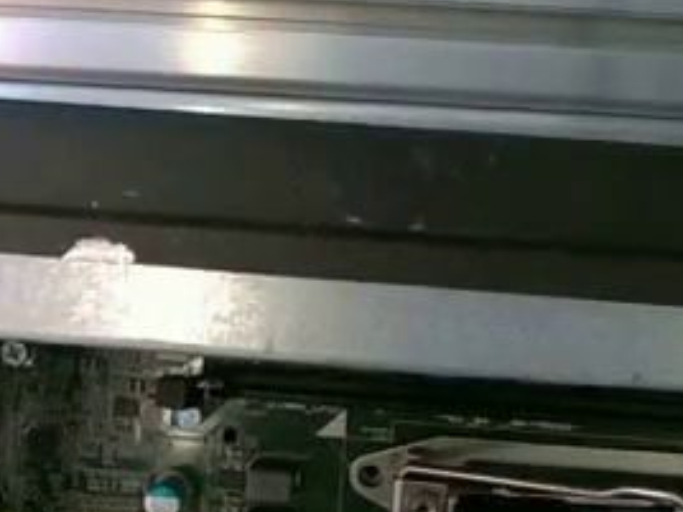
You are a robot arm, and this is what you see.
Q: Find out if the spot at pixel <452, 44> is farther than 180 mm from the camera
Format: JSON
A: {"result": true}
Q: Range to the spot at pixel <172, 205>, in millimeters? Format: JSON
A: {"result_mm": 80}
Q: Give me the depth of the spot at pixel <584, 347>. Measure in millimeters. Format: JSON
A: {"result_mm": 78}
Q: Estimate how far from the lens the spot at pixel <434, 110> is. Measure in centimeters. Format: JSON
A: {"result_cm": 25.4}
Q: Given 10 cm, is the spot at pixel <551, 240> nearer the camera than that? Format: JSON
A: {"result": true}
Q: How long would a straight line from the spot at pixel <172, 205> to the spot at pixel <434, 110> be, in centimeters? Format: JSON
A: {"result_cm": 18.1}
